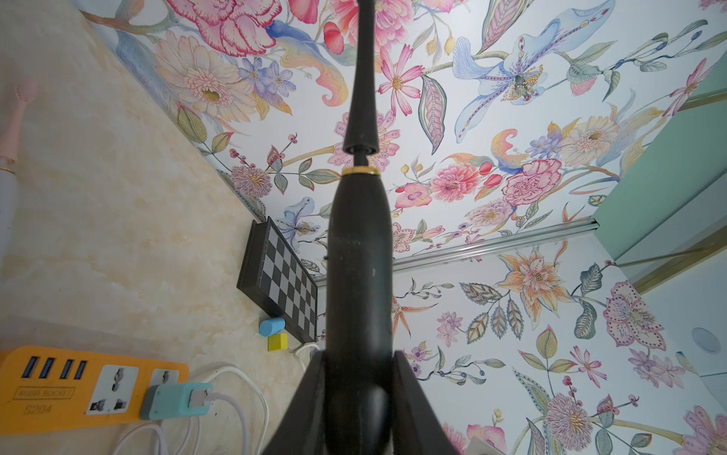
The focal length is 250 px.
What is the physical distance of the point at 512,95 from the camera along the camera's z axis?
0.466 m

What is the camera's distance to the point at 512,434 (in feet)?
2.020

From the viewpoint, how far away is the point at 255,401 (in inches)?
17.74

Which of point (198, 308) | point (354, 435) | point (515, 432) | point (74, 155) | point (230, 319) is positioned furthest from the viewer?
point (515, 432)

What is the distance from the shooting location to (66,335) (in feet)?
0.721

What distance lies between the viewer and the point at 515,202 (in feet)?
2.368

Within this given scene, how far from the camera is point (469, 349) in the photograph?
730mm

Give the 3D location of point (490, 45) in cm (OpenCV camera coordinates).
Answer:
(20.2, -25.6, 39.5)

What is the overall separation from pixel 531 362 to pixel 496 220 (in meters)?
0.373

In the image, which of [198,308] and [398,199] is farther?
[398,199]

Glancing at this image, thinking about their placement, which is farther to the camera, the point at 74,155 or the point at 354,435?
the point at 74,155

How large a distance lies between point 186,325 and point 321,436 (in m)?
0.365

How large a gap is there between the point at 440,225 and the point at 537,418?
0.499 m

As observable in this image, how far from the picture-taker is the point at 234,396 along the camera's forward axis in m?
0.401

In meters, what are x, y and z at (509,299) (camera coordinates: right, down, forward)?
(0.455, 0.222, 0.777)

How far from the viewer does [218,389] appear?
0.374m

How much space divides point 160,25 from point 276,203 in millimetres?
342

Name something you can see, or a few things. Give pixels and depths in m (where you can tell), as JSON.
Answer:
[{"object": "teal adapter", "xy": [173, 400], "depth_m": 0.236}, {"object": "orange power strip", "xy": [50, 390]}, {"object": "handle", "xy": [360, 256]}]
